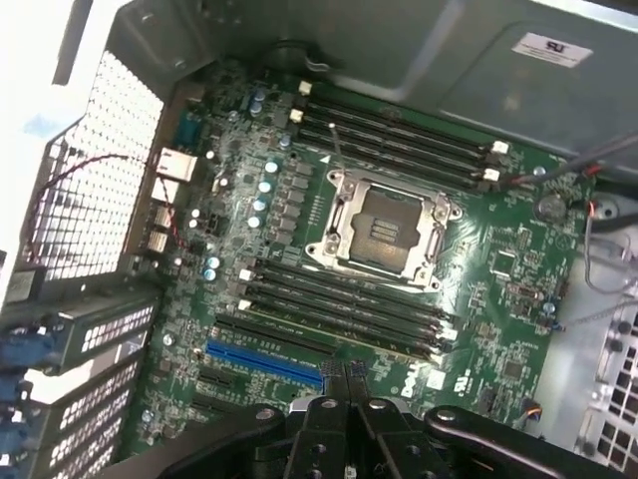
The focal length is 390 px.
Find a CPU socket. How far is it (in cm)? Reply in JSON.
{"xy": [386, 225], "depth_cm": 29.0}
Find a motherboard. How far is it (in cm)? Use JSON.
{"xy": [344, 227], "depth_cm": 28.5}
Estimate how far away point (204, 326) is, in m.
0.290
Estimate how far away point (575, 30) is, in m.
0.166
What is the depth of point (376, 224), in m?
0.290
